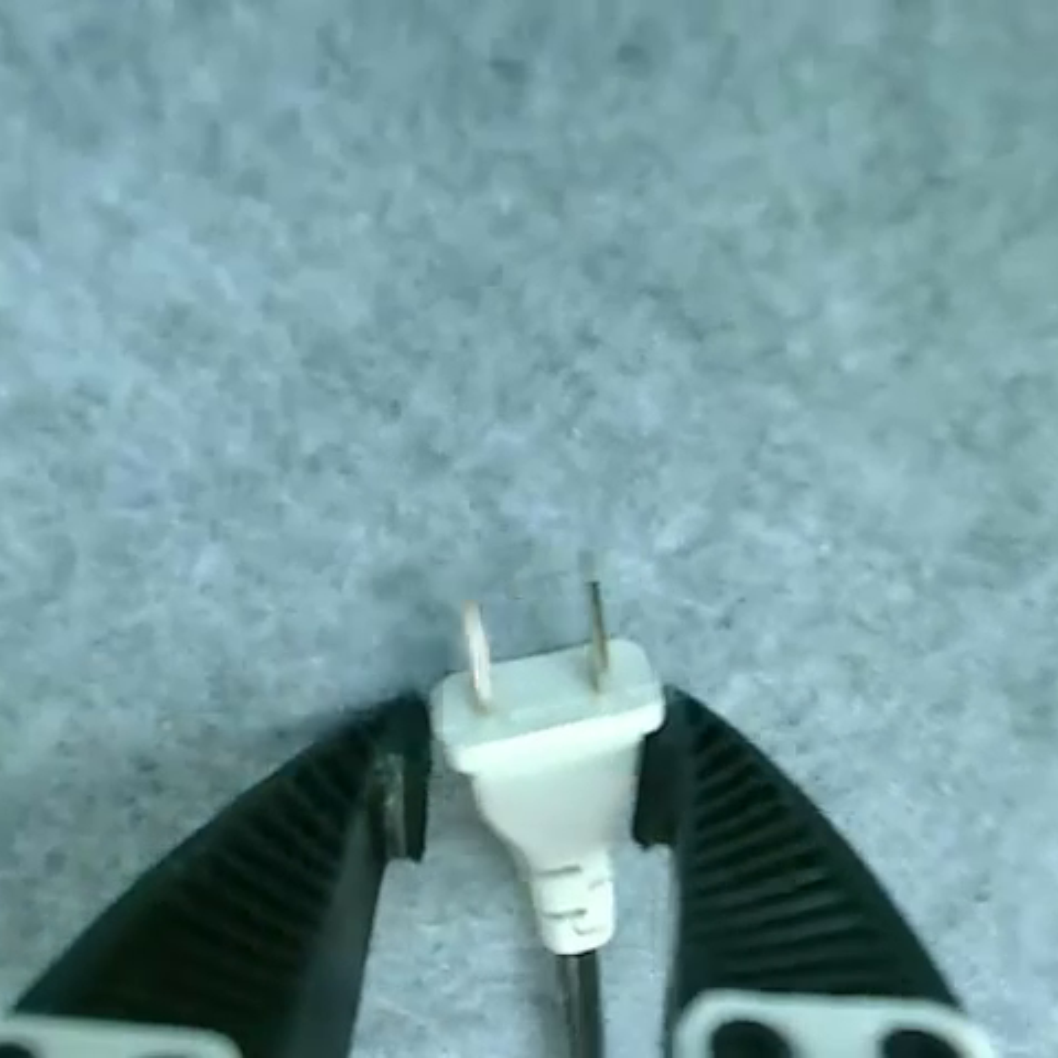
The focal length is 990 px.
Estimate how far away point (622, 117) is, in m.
0.099
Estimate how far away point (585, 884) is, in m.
0.119
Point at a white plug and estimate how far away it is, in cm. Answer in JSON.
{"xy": [549, 710], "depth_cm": 11.0}
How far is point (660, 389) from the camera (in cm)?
11.0
